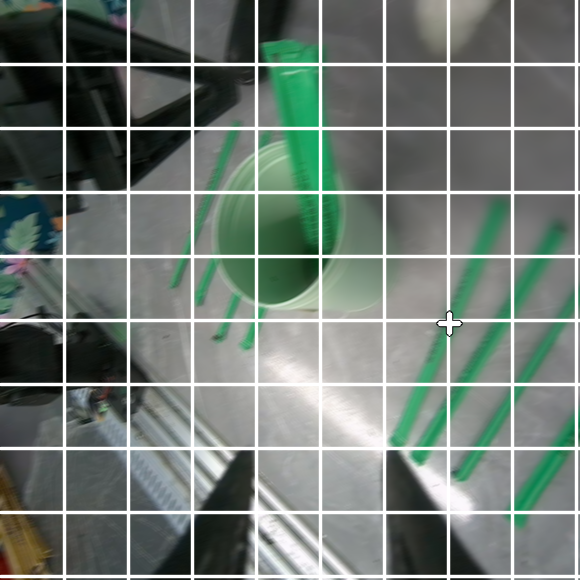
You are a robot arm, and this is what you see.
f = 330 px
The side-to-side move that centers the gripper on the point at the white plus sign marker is one hundred twenty-eight millimetres right.
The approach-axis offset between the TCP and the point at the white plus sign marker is one hundred ninety-two millimetres.
